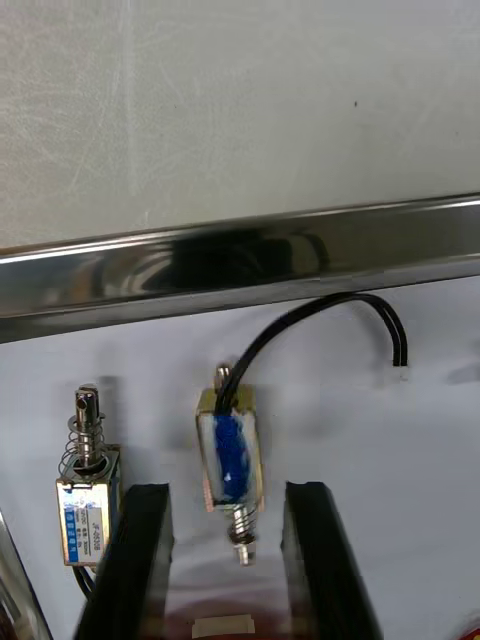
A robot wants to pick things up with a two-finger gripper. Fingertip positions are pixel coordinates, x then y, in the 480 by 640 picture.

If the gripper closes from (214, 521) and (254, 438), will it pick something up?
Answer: No

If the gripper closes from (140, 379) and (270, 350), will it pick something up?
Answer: No

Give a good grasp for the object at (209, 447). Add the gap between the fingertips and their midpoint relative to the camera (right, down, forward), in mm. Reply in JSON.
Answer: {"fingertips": [[165, 468], [294, 452]], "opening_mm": 38, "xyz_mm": [0, 44, 114]}

